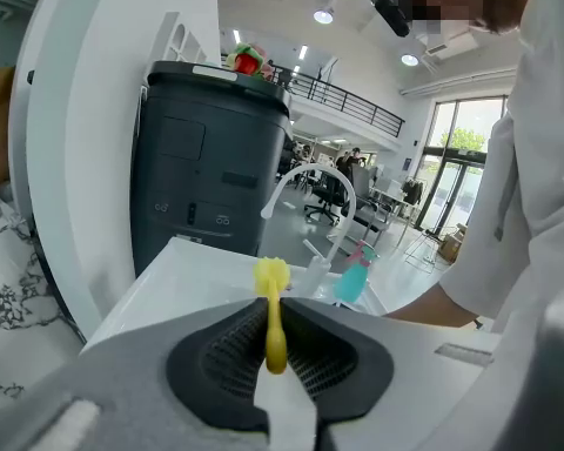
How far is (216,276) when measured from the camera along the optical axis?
47.3 centimetres

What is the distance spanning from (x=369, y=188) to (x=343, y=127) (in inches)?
152.17

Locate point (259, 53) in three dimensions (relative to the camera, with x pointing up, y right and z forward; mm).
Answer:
(506, -60, 386)

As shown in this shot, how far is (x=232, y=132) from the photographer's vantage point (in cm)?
50.0

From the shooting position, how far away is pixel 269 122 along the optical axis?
52.8 cm

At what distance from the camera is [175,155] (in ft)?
1.61

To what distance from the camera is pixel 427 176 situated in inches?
174.54

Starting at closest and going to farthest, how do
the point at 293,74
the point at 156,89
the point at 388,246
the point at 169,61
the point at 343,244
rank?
1. the point at 169,61
2. the point at 156,89
3. the point at 343,244
4. the point at 388,246
5. the point at 293,74

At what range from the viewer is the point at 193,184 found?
0.54 metres

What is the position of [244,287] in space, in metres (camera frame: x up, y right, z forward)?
(-0.172, -0.100, 0.474)

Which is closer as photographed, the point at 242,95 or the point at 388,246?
the point at 242,95

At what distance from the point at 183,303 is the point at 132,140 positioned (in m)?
0.50

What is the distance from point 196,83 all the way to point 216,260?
1.784 feet

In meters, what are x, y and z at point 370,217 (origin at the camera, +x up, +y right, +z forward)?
(0.077, 1.004, 1.915)

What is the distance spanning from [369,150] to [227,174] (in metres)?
6.58

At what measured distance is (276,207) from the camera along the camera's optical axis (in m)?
2.79

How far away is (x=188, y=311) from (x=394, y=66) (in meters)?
7.40

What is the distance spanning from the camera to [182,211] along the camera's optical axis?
0.57 m

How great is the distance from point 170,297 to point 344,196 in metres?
2.42

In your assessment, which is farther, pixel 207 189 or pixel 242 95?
pixel 207 189

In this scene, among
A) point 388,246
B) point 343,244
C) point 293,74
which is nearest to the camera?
point 343,244

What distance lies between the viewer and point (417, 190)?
434.6 cm

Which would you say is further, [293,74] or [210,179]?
[293,74]
